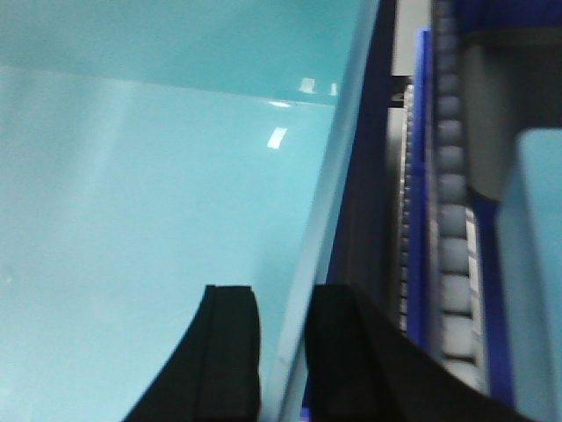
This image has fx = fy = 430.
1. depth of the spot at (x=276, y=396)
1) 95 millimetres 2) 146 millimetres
1)
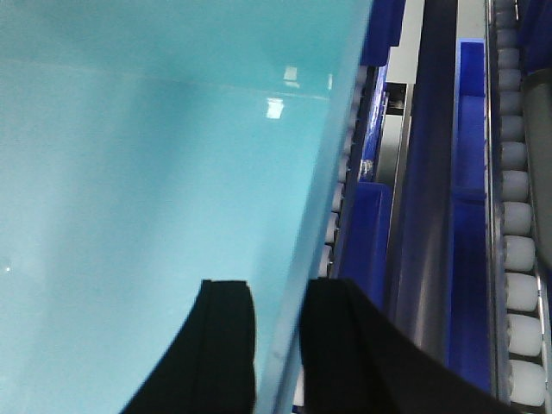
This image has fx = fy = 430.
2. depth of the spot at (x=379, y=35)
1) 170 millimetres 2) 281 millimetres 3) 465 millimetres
3)
